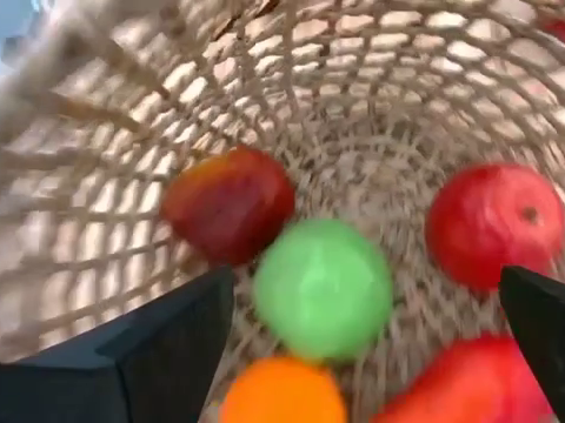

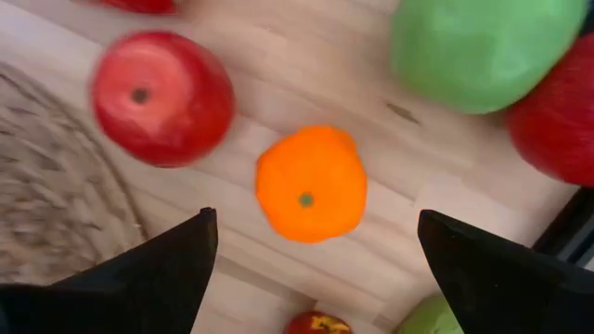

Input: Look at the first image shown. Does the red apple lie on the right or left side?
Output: right
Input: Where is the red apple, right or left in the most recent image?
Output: left
